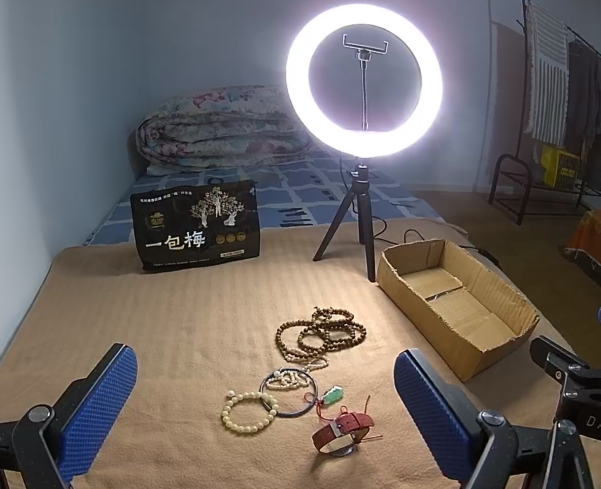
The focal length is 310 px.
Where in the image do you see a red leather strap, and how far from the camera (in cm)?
(343, 429), 25.5 cm

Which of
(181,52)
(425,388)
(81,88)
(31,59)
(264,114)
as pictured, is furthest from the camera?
(181,52)

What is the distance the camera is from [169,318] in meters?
0.44

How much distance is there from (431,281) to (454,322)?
0.356ft

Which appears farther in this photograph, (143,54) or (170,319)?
(143,54)

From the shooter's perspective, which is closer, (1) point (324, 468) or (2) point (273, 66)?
(1) point (324, 468)

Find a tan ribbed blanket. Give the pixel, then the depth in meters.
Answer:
(179, 325), 0.434 meters

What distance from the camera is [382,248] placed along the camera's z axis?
656 mm

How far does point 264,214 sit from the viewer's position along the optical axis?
823mm

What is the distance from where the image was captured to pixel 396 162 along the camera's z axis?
190.3cm

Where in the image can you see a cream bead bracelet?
(248, 413)

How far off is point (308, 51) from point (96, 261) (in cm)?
57.6

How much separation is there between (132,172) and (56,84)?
622mm

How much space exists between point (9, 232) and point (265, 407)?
53.0 cm

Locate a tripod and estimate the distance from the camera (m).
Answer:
(363, 186), 0.536 m

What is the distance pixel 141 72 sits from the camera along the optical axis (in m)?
1.18

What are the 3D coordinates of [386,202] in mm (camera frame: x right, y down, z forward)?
(259, -128, 916)

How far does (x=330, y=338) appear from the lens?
0.43 meters

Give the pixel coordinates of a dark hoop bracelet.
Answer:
(289, 391)

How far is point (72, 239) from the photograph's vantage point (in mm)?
626

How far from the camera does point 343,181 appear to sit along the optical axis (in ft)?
3.56

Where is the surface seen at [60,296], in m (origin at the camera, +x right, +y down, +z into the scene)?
(-0.446, 0.093, 0.454)

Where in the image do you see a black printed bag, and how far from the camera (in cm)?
(196, 225), 54.8 cm
